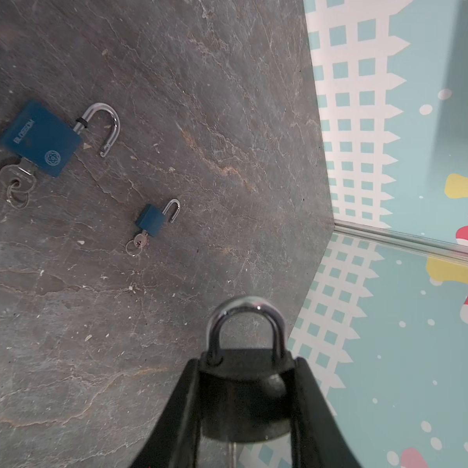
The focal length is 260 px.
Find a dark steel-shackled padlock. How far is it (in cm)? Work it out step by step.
Location: (244, 384)
Opposite edges: (199, 369), (290, 369)
Size in pixels = 290 - 199 = 91 px
Physical size: about 3.0 cm
Depth = focal length * physical size / size in pixels = 260 * 3.0 / 91 = 8.6 cm
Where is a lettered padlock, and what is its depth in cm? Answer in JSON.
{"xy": [39, 137], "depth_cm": 17.8}
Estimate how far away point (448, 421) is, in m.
0.54
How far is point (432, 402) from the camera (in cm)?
57.0
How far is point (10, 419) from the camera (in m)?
0.21
